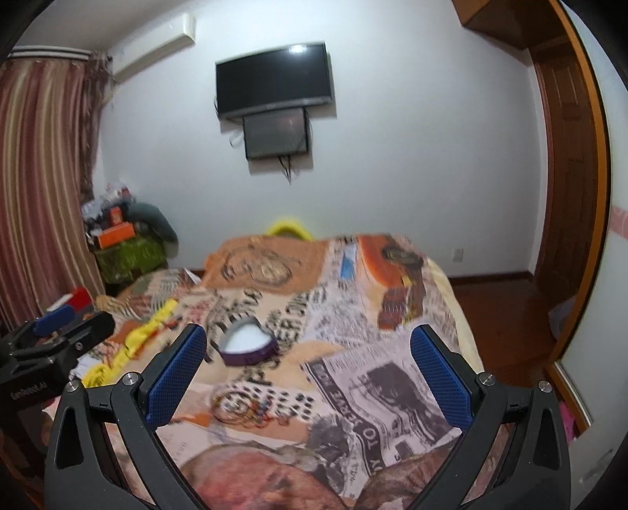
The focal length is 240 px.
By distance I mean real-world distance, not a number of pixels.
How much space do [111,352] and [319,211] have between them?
1352 mm

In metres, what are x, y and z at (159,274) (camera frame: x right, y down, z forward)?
(-0.782, 0.079, 1.124)

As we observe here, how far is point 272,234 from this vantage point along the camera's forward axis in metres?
1.575

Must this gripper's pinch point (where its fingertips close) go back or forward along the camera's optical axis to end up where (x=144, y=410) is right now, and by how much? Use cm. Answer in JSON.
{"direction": "back", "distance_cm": 7.2}

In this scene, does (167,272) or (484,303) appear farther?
(484,303)

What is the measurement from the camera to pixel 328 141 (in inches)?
53.11

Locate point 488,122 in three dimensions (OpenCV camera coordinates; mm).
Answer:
(1257, -946, 1117)

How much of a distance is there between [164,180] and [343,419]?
1.885 meters

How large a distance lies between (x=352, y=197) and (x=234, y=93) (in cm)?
101.5

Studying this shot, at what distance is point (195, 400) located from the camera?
28.7cm

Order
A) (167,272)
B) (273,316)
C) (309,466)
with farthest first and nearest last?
(167,272), (273,316), (309,466)

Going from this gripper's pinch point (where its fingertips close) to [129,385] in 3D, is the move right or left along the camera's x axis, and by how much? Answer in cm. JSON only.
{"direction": "left", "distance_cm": 6.4}

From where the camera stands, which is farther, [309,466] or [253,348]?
[253,348]

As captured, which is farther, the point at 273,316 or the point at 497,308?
the point at 497,308

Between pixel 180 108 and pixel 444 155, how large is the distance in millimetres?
1853

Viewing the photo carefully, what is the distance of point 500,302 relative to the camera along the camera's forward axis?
1.328 metres

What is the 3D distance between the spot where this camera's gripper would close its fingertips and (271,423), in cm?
19.7

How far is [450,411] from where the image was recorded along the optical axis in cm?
6.8

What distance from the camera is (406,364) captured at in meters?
0.340

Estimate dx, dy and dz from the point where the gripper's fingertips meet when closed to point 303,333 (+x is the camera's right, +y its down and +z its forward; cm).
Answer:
(-0.6, 10.1, 31.2)

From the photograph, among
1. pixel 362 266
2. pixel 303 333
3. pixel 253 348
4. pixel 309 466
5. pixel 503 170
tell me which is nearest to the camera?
pixel 309 466

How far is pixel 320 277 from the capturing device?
0.761 meters

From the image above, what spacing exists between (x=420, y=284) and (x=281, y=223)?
110.7 centimetres

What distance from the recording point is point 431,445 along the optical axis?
0.193 metres

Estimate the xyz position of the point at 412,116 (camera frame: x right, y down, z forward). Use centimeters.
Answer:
(66.0, -88.9, 121.5)

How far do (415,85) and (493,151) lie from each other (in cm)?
71.2

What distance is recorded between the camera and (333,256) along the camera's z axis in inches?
34.43
